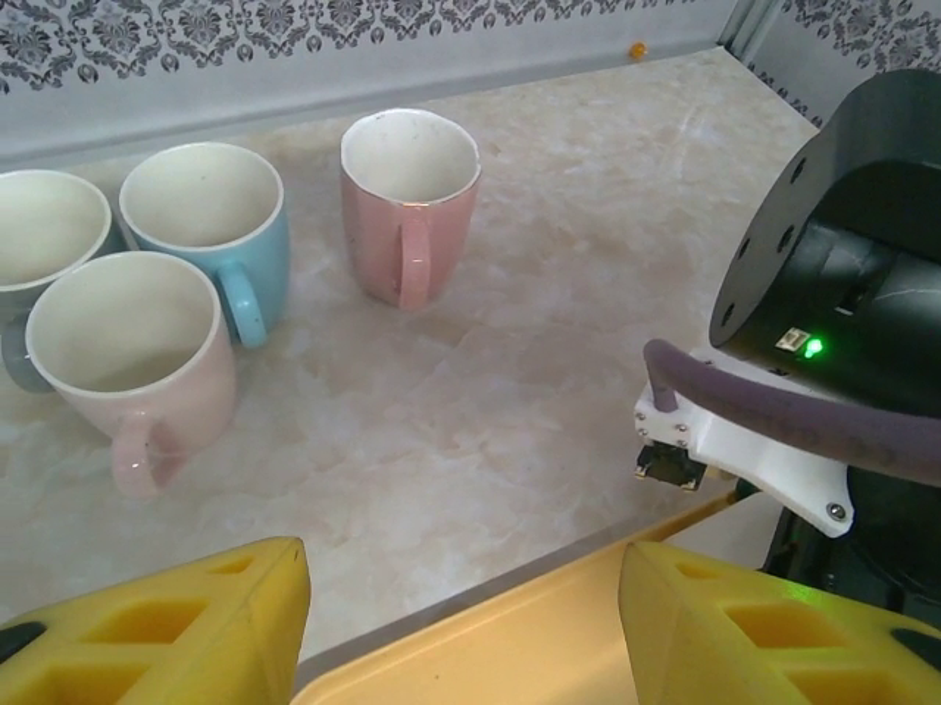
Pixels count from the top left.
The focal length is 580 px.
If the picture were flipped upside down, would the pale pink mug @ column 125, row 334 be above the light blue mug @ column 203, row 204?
Yes

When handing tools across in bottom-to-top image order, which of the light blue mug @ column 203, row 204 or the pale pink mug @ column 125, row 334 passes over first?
The pale pink mug

